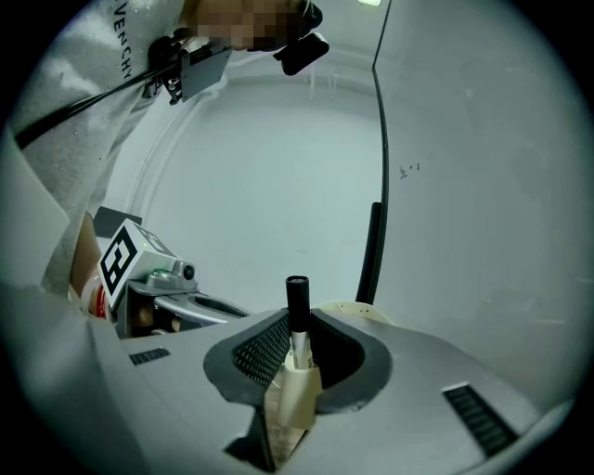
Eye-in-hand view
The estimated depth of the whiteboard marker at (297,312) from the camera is 94 mm.
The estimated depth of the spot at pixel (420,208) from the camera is 128 mm.
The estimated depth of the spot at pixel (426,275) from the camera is 106 mm.
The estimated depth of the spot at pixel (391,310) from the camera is 145 mm.
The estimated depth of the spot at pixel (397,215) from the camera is 175 mm.
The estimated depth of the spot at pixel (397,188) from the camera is 181 mm.
